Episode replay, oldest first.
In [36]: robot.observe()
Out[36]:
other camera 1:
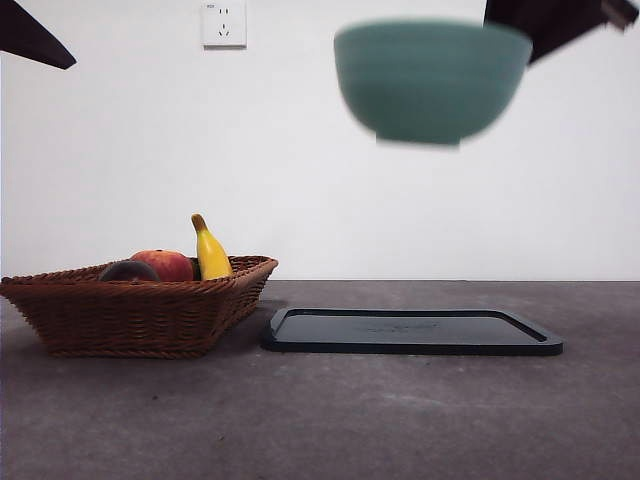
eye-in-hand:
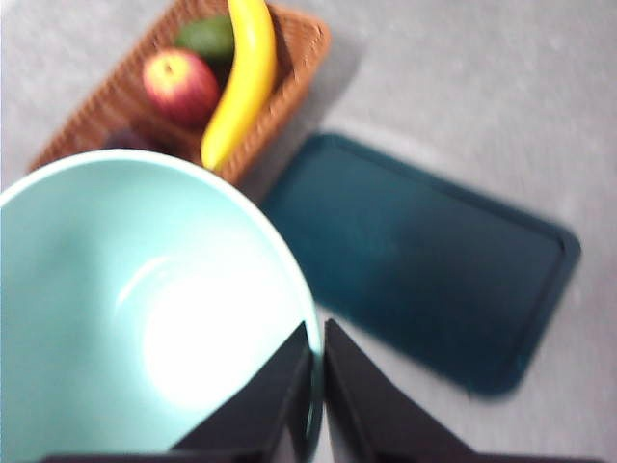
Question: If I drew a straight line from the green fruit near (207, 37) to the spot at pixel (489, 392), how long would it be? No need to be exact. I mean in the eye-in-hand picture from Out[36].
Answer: The distance is about 0.42 metres.

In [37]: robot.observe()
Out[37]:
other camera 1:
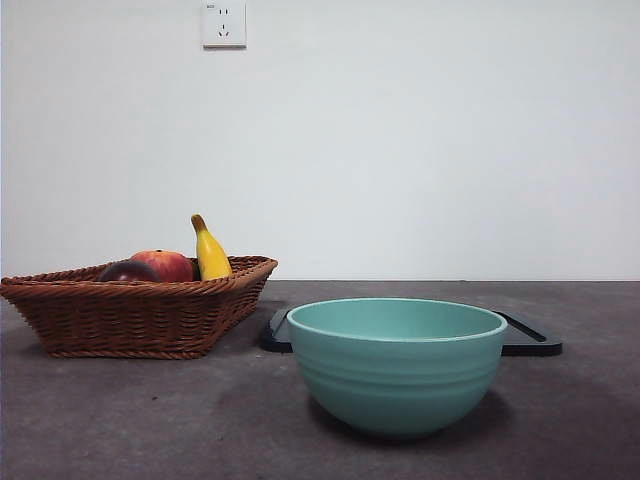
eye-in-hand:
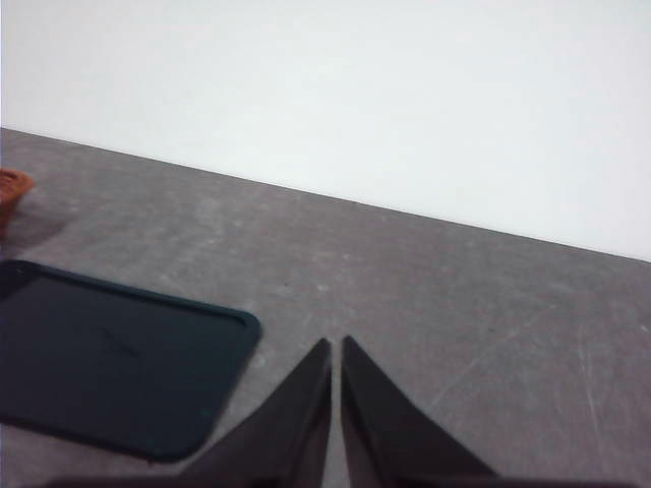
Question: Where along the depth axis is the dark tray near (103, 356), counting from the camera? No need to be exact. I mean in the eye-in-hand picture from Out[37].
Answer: 0.36 metres.

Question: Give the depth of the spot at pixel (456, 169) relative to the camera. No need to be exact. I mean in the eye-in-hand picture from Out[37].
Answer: Maybe 0.71 metres.

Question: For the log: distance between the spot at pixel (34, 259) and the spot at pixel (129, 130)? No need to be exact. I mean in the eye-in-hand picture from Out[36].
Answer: Estimated: 0.31 metres.

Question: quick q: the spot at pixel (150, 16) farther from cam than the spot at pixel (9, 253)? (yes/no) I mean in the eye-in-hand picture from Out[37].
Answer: yes

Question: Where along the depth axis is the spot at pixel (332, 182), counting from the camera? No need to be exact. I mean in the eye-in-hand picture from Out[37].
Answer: It's about 0.75 metres away.

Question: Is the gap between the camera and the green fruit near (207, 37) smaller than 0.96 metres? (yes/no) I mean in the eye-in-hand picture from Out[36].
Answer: yes

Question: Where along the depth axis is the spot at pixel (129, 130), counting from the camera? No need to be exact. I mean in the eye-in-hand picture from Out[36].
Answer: About 0.43 metres.

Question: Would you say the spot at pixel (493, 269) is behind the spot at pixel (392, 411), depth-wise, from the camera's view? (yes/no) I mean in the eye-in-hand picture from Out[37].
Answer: yes

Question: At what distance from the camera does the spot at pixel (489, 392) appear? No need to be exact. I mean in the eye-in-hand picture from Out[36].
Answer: It's roughly 0.33 metres from the lens.

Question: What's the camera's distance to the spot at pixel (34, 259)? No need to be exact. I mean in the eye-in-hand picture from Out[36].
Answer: Roughly 0.15 metres.

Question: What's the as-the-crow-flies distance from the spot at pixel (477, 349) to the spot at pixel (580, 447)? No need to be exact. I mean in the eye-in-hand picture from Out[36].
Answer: That's roughly 0.09 metres.

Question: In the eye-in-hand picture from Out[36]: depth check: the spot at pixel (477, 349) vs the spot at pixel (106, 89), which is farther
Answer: The spot at pixel (106, 89), by depth.

